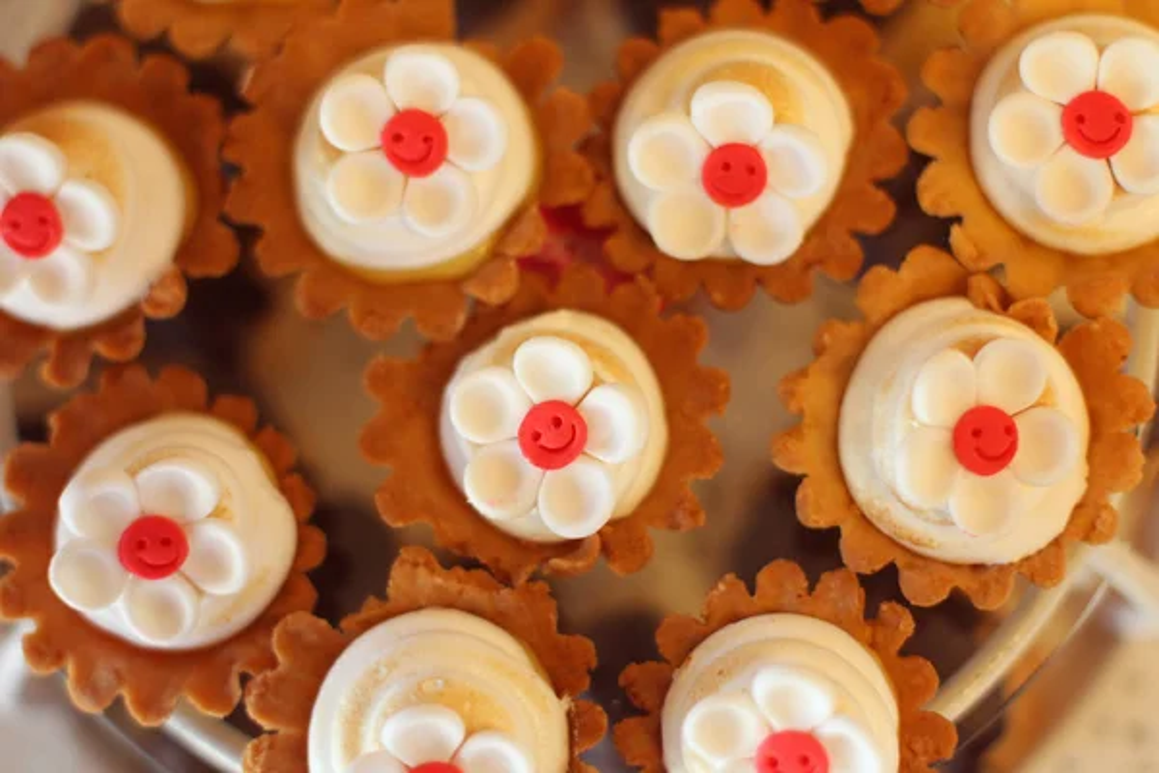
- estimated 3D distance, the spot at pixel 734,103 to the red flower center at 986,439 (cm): 7.2
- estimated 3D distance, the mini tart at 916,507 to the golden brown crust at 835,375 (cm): 3.0
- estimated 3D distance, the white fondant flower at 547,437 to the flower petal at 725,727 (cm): 5.6
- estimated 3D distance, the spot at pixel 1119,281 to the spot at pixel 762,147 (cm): 7.1
